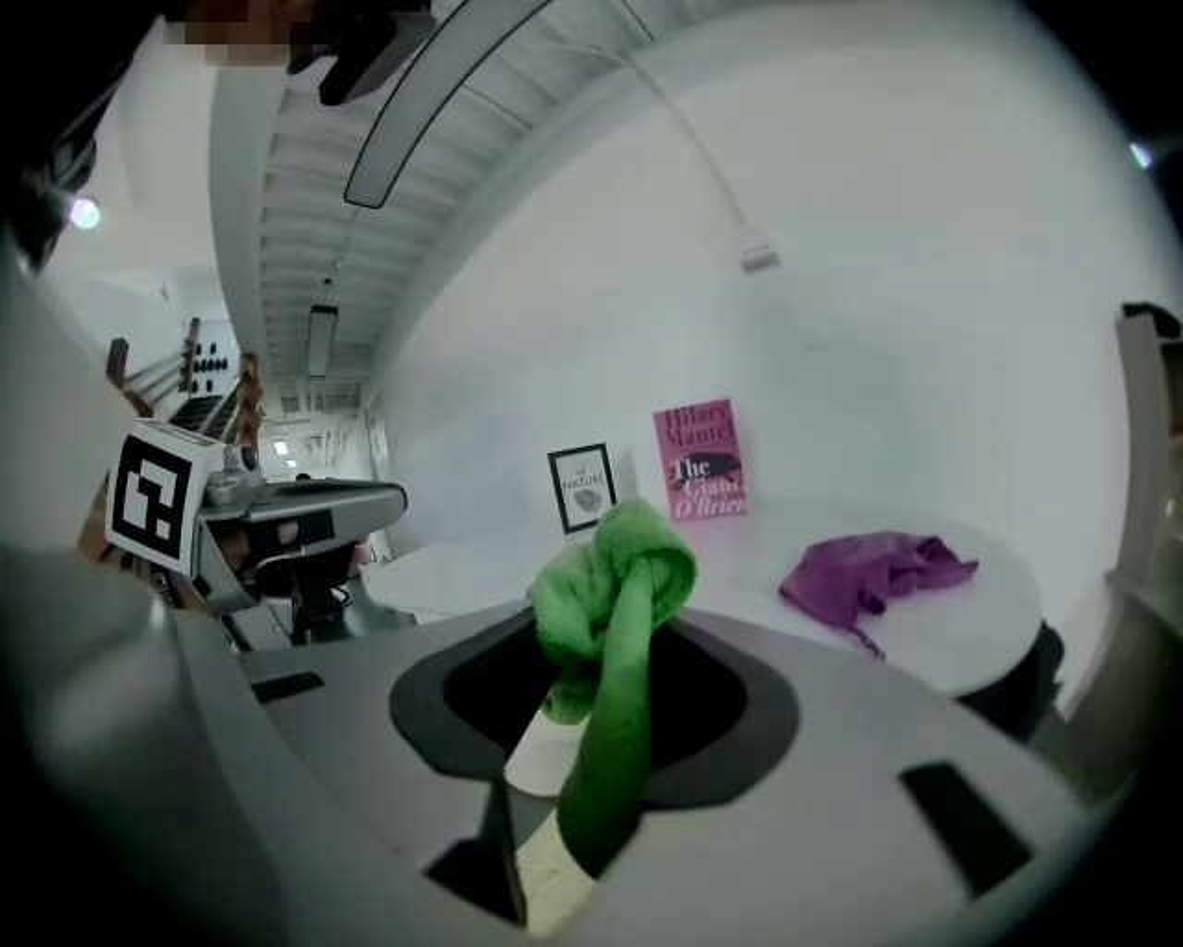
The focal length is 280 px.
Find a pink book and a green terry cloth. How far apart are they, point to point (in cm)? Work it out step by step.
Pink book: at (695, 439), depth: about 53.4 cm
Green terry cloth: at (614, 574), depth: about 9.4 cm
Difference across the image: about 21.4 cm
Depth difference = 53.4 - 9.4 = 44.0 cm
Total distance = sqrt(difference across the image^2 + depth difference^2) = sqrt(21.4^2 + 44.0^2) = 48.9 cm
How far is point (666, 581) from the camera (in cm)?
9.1
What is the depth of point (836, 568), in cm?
19.6
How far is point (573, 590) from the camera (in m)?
0.095
